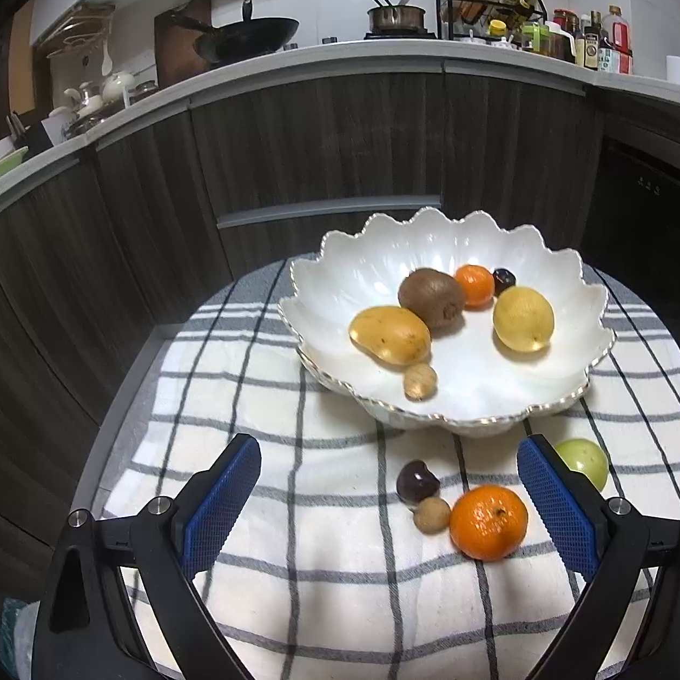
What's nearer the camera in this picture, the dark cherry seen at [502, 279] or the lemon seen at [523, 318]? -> lemon
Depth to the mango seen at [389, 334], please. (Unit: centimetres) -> 26
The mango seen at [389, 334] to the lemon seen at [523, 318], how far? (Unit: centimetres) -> 11
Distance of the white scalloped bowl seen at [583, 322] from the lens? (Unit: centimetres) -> 26
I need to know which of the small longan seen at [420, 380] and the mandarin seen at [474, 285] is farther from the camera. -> mandarin
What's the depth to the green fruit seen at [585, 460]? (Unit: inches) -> 7
